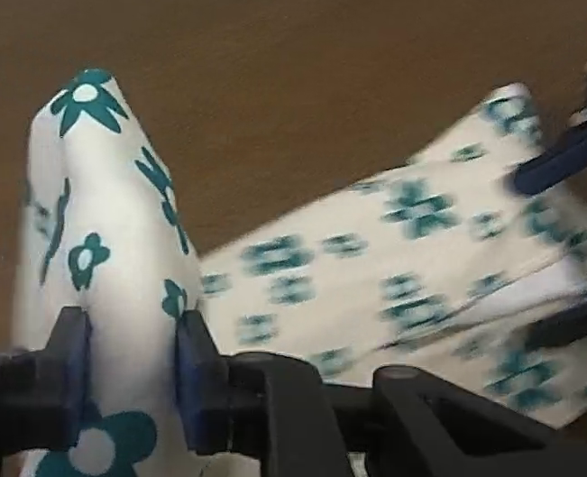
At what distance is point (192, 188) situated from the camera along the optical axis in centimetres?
35.6

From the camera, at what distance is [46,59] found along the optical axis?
0.43m

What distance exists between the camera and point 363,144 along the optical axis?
14.44 inches

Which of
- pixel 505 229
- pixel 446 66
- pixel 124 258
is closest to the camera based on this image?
pixel 124 258

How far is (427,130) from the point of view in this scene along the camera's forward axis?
36.9 cm

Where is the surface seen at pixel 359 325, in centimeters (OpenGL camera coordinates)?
(2.9, -3.7, -28.8)

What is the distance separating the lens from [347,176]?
13.94 inches

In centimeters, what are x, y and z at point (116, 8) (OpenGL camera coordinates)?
(-12.7, 17.0, -46.4)

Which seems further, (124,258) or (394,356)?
(394,356)

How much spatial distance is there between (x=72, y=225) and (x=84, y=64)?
31.9 cm

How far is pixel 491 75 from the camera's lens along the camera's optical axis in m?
0.39

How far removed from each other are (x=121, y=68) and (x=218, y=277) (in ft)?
0.64

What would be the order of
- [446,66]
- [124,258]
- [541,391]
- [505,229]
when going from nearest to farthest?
[124,258], [541,391], [505,229], [446,66]

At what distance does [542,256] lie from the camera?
0.29m

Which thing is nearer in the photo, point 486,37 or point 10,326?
point 10,326

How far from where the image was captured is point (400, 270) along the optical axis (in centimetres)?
30.5

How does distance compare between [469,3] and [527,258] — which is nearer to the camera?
[527,258]

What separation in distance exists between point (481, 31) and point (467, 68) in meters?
0.04

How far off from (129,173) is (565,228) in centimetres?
24.1

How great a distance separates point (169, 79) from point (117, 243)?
0.29 meters

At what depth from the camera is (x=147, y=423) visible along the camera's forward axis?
136 mm

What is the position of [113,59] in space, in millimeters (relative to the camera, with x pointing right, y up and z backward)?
(-119, 119, -427)

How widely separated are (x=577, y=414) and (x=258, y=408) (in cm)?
21.2
